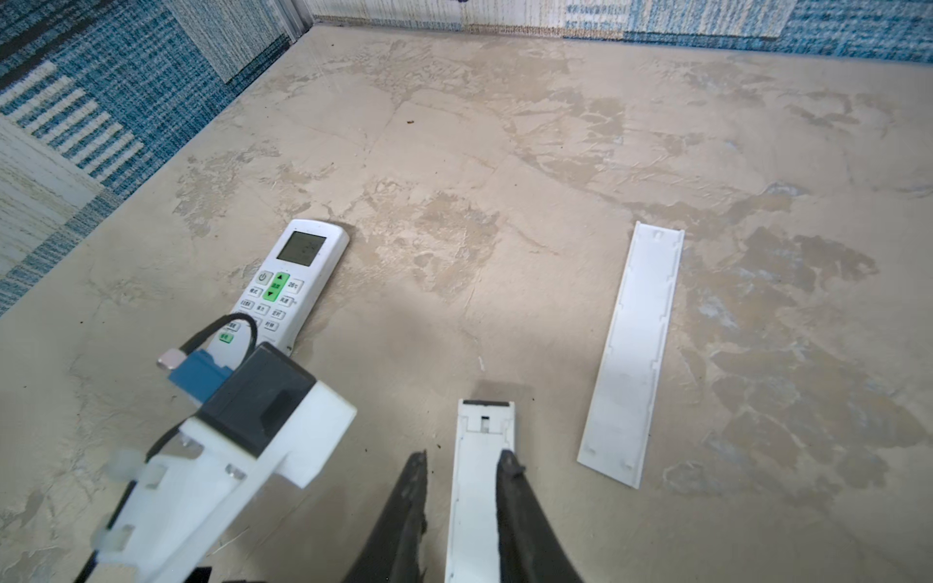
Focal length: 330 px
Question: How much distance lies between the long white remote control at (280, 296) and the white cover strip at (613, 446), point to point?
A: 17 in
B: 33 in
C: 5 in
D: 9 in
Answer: D

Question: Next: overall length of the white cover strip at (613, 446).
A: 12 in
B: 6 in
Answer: B

